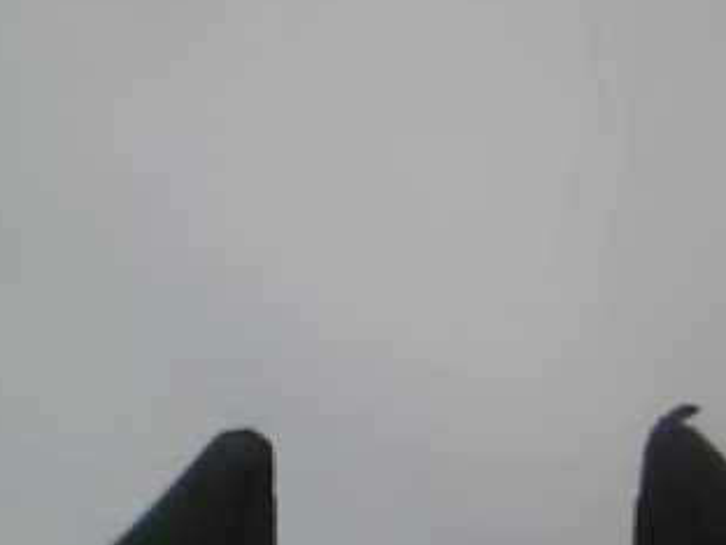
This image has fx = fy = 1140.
distance camera to the point at <473, 480>: 362 mm
lens-to-point at <696, 401> distance: 344 mm
nearer item, the point at <359, 378> vs the point at <664, 529>: the point at <664, 529>
the point at <436, 192> depth estimate: 373 mm
the point at <613, 492> depth: 349 mm
real distance the point at <436, 192> to the point at <66, 543>: 173 mm
distance camera to the point at <66, 543>: 402 mm
